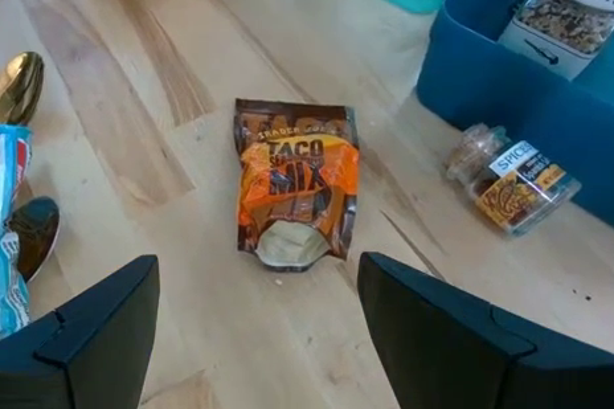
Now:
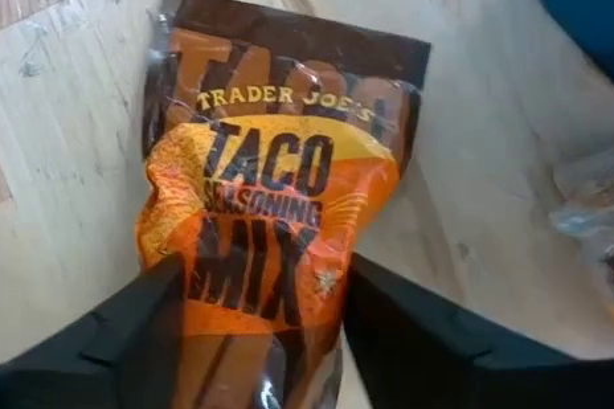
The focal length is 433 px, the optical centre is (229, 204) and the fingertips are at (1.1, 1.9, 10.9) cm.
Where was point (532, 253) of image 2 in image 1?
[445, 195]
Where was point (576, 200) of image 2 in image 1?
[451, 164]
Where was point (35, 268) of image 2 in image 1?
[207, 216]
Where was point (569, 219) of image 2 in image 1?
[452, 172]
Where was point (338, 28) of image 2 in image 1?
[313, 106]
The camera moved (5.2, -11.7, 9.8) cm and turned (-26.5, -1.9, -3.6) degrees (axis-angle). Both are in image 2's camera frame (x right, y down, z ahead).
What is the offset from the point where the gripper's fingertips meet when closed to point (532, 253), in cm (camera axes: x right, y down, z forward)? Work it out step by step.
In image 1: (445, 195)
Lens distortion: small
Corrected for the turn = (445, 195) rotated by (26.5, 1.9, 3.6) degrees = (498, -8)
Shift in y = -8 − 253 = -261 px
Pixels from centre = -8 − 204 = -212 px
Depth = (focal length × move down − pixels from centre × move ahead) ÷ shift = (433 × (-11.7) − (-212) × 9.8) ÷ (-261) = (-5066.1 − (-2077.6)) ÷ (-261) = -2988.5 ÷ (-261) = 11.5 cm
Right of the camera ≈ 8.2 cm
Down from the camera ≈ 1.3 cm
Offset = (right, down, depth) − fingertips = (8.2, 1.3, 11.5) − (1.1, 1.9, 10.9) = (7.1, -0.6, 0.6) cm
Between the fingers? no
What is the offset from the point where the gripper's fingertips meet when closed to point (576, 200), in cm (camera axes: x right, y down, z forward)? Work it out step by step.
In image 1: (451, 164)
Lens distortion: small
Corrected for the turn = (451, 164) rotated by (26.5, 1.9, 3.6) degrees = (518, -49)
Shift in y = -49 − 200 = -249 px
Pixels from centre = -49 − 204 = -253 px
Depth = (focal length × move down − pixels from centre × move ahead) ÷ shift = (433 × (-11.7) − (-253) × 9.8) ÷ (-249) = (-5066.1 − (-2479.4)) ÷ (-249) = -2586.7 ÷ (-249) = 10.4 cm
Right of the camera = (x − centre x) × depth ÷ focal length = (576 − 229) × 10.4 ÷ 433 = 8.3 cm
Down from the camera = (y − centre y) × depth ÷ focal length = (200 − 204) × 10.4 ÷ 433 = -0.1 cm
Offset = (right, down, depth) − fingertips = (8.3, -0.1, 10.4) − (1.1, 1.9, 10.9) = (7.2, -2.0, -0.5) cm
Between the fingers? no
